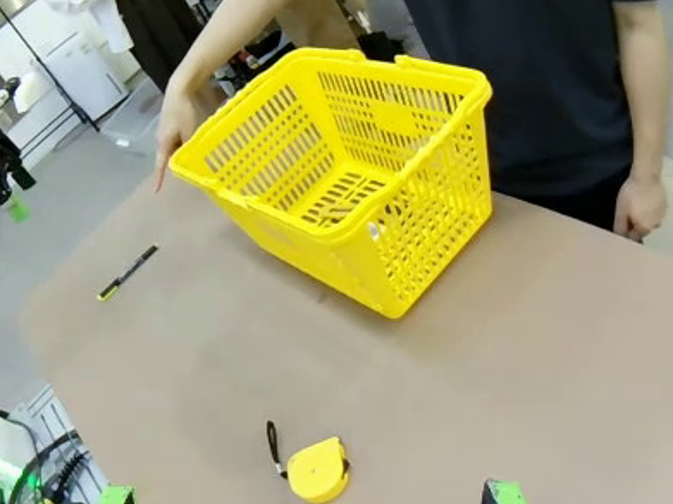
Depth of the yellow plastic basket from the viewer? 88.0 centimeters
